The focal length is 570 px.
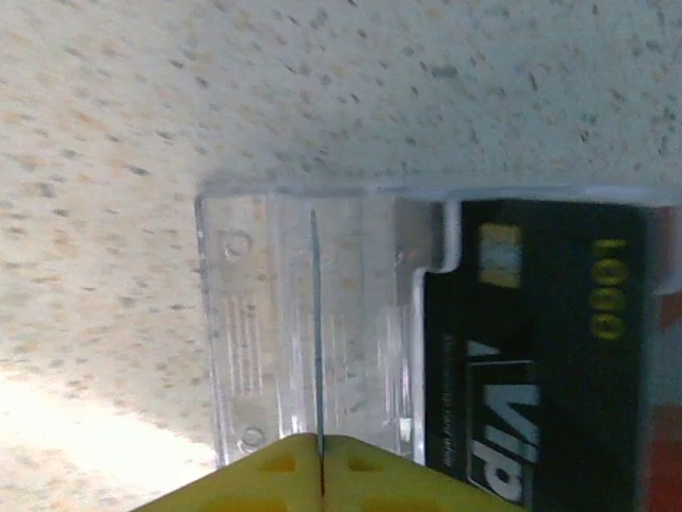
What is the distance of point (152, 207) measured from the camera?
0.537 ft

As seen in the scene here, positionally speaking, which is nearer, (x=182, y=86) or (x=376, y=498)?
(x=376, y=498)

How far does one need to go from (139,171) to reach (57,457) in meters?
0.095

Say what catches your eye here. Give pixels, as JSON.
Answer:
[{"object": "black card", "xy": [545, 350]}, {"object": "thin card", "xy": [317, 321]}, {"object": "clear tray", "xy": [242, 336]}]

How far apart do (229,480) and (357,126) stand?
11.4 cm

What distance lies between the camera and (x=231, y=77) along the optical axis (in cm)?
15.9

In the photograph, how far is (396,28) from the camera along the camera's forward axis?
16.0 cm

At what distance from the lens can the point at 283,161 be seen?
0.164m

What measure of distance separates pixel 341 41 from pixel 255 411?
0.375 ft

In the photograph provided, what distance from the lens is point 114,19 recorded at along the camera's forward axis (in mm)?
154

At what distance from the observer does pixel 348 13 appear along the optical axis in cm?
15.9

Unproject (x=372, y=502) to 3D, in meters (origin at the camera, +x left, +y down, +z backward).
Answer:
(-0.004, 0.031, -0.071)

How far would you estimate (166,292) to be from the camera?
0.168 m

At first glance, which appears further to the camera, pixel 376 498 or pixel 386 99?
pixel 386 99

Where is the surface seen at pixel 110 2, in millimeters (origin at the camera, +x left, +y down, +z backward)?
(64, -70, -153)

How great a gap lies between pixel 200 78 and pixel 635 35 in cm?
12.6

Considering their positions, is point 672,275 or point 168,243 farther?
point 168,243

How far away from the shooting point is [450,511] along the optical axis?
0.068 m
